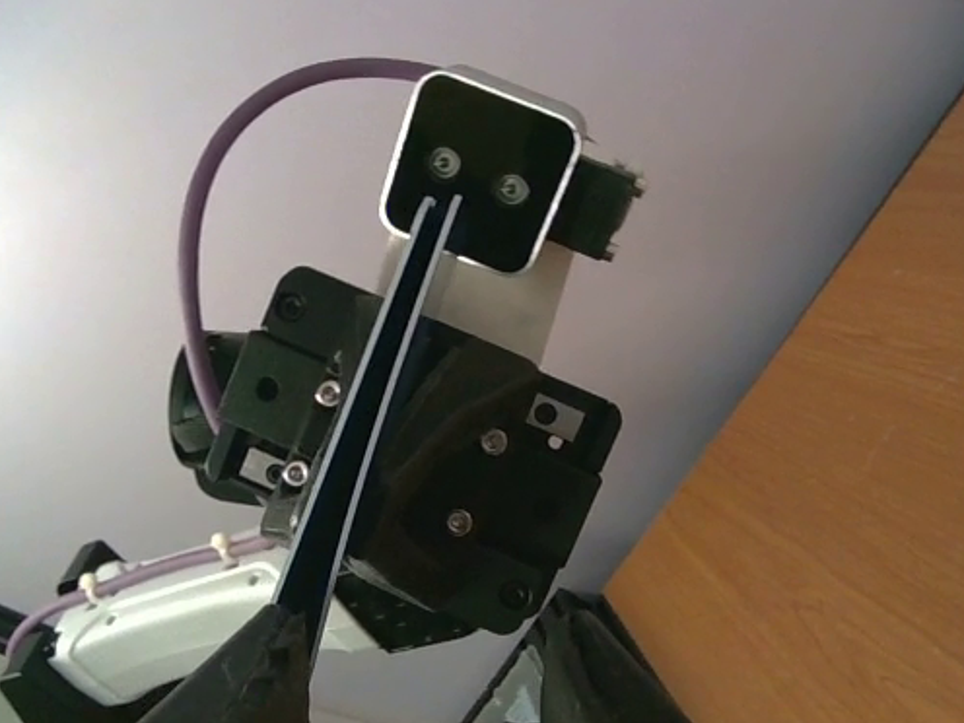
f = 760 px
Input: how should u move the fingers to reach the card at (372, 428) (side, height, depth)
Reply in plain English.
Output: It's 1.1 cm to the left, 0.3 cm up and 4.5 cm forward.
